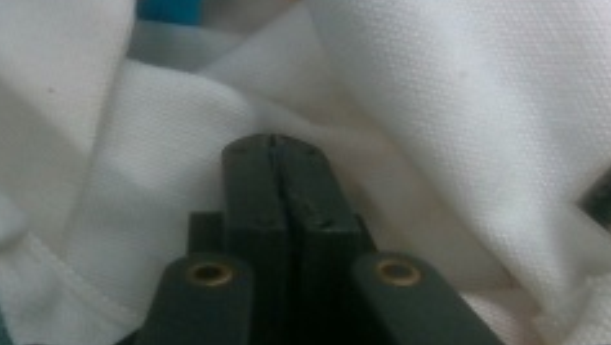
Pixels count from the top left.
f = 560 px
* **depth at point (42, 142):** 10.3 cm
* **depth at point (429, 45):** 9.5 cm
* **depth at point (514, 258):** 10.3 cm
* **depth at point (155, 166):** 12.2 cm
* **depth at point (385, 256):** 7.9 cm
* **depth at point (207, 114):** 12.6 cm
